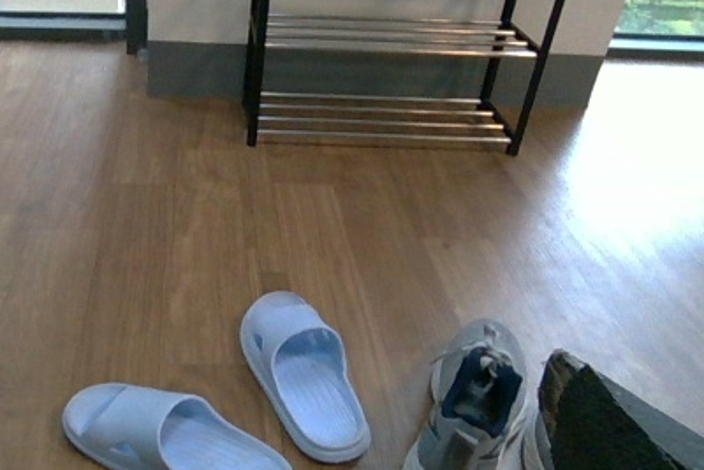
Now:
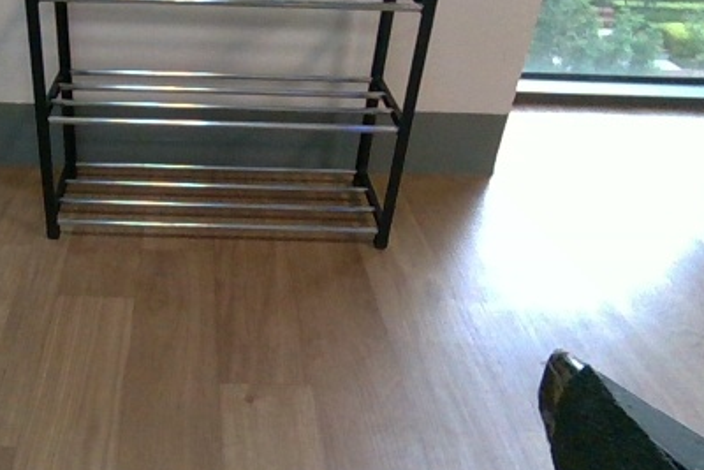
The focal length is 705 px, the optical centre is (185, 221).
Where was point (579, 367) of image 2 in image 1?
on the gripper
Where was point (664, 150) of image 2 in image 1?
[669, 148]
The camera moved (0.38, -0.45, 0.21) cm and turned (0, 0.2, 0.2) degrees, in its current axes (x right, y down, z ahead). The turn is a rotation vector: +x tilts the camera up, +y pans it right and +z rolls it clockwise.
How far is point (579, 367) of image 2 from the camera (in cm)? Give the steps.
In image 1: it moves with the camera, so can't triangulate
Estimated depth ≈ 9.2 cm
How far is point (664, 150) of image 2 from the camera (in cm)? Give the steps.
In image 1: (669, 148)
Lens distortion: small
Corrected for the turn = (669, 148) rotated by (0, -0.2, -0.2) degrees = (665, 146)
Shift in y = 146 - 150 = -4 px, too small to triangulate
Estimated depth ≈ 130.1 cm
